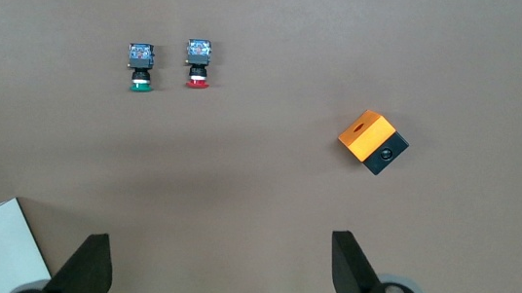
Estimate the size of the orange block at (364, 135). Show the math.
True span ≈ 7.0 cm
Edge pixels: (350, 149), (384, 118)
Span in pixels = √((384 - 350)² + (149 - 118)²) = 46 px
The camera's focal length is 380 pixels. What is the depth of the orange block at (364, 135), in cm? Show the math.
Distance = focal length × true span / span in pixels = 380 × 7.0 / 46 = 57.8 cm
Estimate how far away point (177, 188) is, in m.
0.673
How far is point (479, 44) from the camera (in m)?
0.629
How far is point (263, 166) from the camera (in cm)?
66.5
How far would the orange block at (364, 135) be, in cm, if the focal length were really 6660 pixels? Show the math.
Distance = focal length × true span / span in pixels = 6660 × 7.0 / 46 = 1013.5 cm
